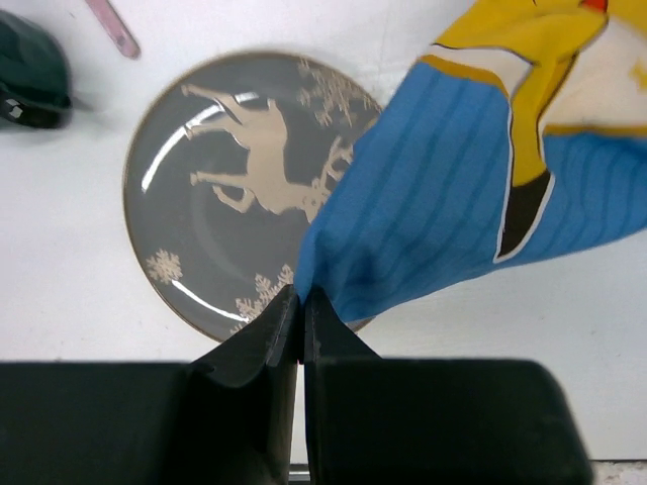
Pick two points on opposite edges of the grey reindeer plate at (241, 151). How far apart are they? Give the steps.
Physical size ≈ 20.0 cm
Edges: (165, 300), (292, 55)
Size in pixels = √((292 - 165)² + (300 - 55)²) = 276 px
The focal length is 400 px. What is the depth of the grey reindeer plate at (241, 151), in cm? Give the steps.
Distance = focal length × physical size / size in pixels = 400 × 20.0 / 276 = 29.0 cm
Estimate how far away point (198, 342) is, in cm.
33.6
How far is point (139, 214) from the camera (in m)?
0.29
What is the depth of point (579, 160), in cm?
19.0
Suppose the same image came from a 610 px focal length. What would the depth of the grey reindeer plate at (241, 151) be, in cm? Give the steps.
Distance = focal length × physical size / size in pixels = 610 × 20.0 / 276 = 44.2 cm
